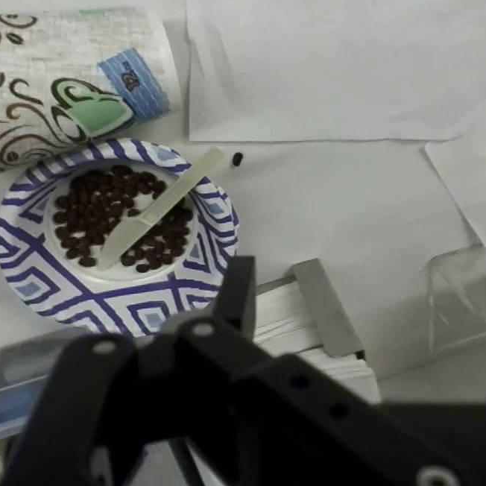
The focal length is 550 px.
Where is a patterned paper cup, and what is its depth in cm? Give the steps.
Location: (40, 81)
Endpoints: (33, 15), (66, 149)
Size in the image = √((66 - 33)² + (149 - 15)²) = 138 px
True size ≈ 6.8 cm
Distance from the camera = focal length × true size / size in the image = 550 × 6.8 / 138 = 27.1 cm
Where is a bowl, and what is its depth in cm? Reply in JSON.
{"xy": [119, 301], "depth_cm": 39.5}
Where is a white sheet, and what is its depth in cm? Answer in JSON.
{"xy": [358, 42], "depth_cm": 37.1}
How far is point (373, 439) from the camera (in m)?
0.076
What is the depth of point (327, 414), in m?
0.084
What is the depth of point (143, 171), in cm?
36.4
